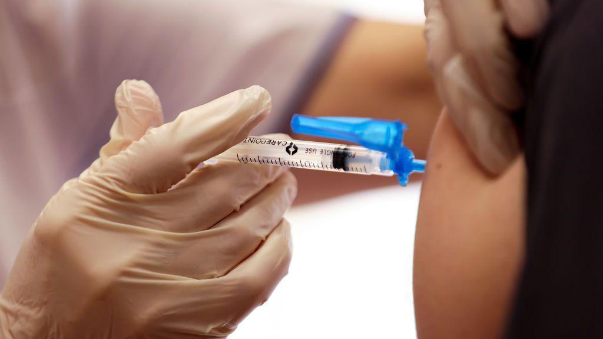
Is the width of the syringe barrel at pixel (308, 155) above 2.2 cm?
No.
Compute the real length of the blue needle cap at pixel (366, 138).
Approx. 4.8 cm.
How much is the width of the blue needle cap at pixel (366, 138)?
Approx. 1.0 cm.
From the camera, how far is the blue needle cap at pixel (366, 138)?
Approx. 28.3 cm.
